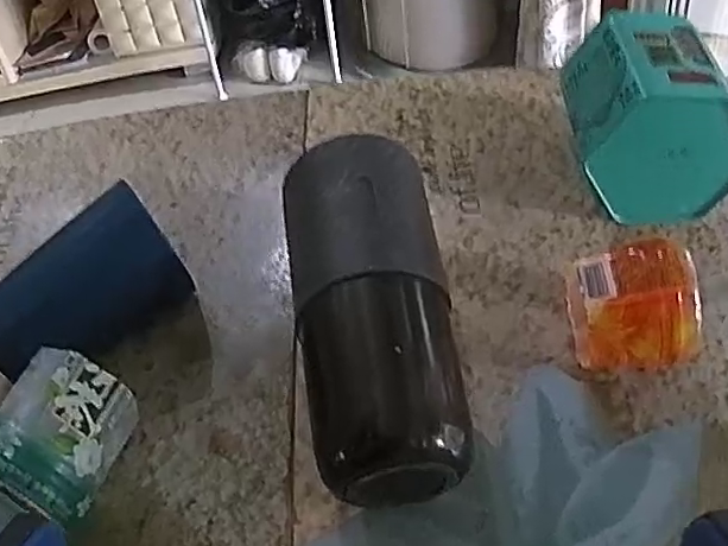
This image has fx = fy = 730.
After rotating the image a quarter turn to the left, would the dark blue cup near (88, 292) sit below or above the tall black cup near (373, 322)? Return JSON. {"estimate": "below"}
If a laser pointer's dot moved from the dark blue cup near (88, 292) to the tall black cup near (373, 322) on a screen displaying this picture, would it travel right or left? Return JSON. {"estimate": "right"}
